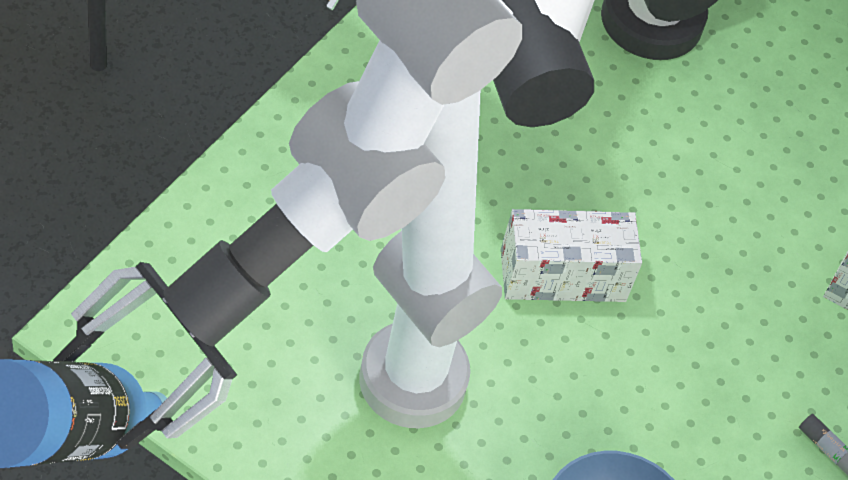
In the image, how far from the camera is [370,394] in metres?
1.818

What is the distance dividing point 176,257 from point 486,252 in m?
0.326

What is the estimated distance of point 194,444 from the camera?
5.880 feet

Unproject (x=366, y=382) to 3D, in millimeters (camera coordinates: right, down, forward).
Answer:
(-57, 140, 1817)

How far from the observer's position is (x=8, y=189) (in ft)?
9.314

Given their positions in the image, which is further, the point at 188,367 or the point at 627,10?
the point at 627,10

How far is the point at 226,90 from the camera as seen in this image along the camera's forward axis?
9.826ft

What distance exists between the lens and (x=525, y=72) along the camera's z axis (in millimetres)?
1767

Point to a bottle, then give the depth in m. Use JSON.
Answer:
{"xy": [67, 410], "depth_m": 1.317}

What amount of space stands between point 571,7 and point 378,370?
1.324ft

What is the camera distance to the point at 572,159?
203.9 cm

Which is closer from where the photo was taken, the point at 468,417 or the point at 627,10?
the point at 468,417

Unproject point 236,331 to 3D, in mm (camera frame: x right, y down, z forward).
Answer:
(-190, 93, 1867)

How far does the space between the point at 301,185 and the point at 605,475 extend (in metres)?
0.564

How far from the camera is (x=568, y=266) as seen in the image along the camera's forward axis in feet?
6.164

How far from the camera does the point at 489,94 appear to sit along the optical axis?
207.5cm

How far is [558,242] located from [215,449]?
1.326 ft

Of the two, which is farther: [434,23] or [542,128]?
[542,128]
